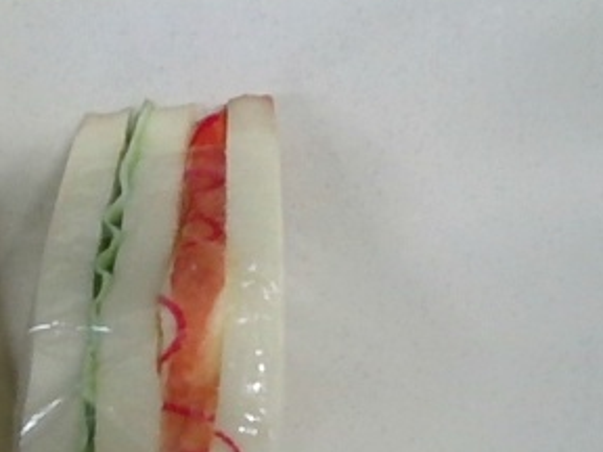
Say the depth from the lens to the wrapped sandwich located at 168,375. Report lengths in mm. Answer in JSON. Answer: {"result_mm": 127}
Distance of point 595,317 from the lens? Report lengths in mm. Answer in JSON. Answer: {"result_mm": 232}
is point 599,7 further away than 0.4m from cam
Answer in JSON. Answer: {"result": false}
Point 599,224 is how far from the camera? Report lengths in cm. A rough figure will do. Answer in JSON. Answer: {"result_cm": 23}
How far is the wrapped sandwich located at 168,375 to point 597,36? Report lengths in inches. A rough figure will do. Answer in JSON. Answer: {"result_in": 6}
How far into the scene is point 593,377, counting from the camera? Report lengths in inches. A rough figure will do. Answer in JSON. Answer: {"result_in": 9}
